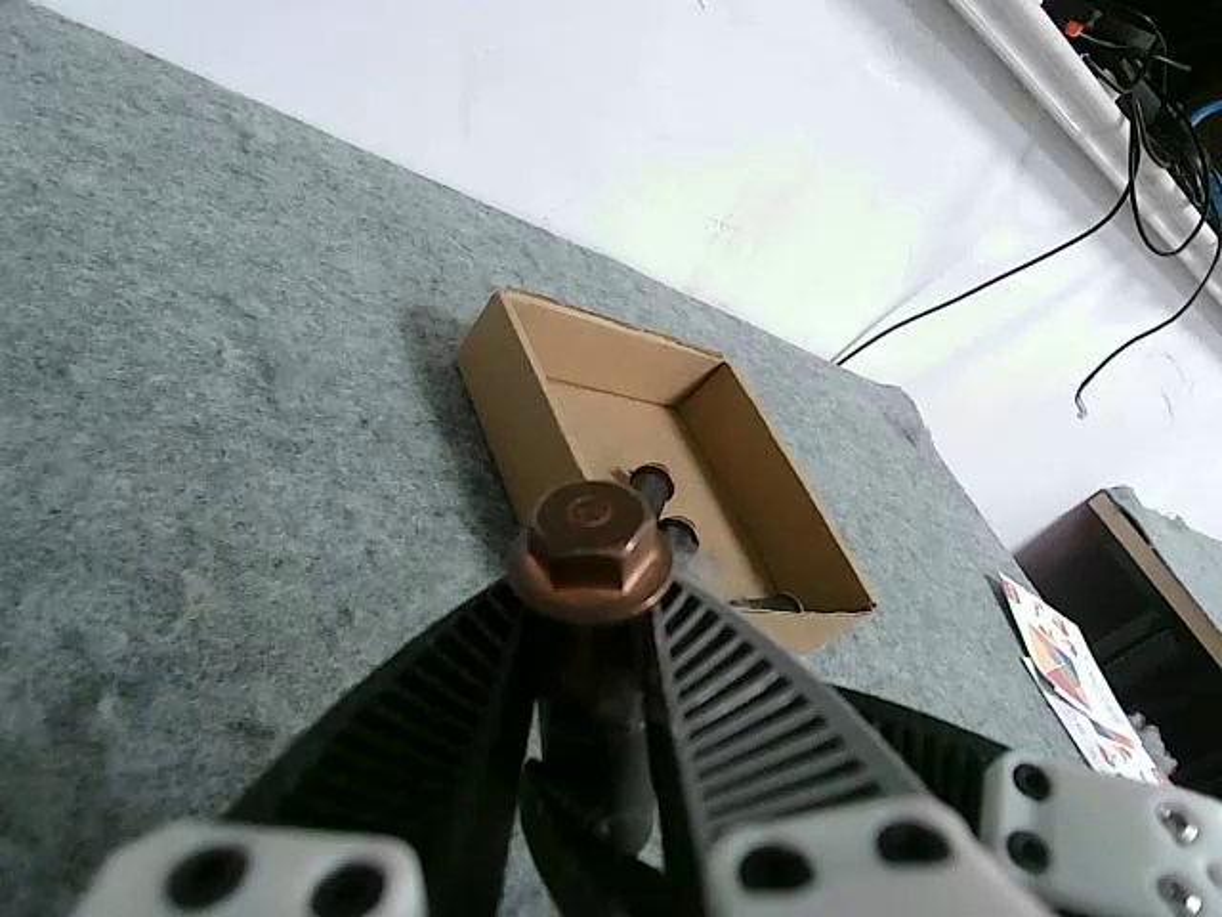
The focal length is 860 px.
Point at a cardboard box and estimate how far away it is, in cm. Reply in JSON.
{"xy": [587, 396], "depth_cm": 41.2}
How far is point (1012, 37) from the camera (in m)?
0.53
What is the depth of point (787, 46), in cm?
48.6
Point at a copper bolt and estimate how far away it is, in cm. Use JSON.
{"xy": [592, 554], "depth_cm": 10.5}
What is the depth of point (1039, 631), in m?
0.59
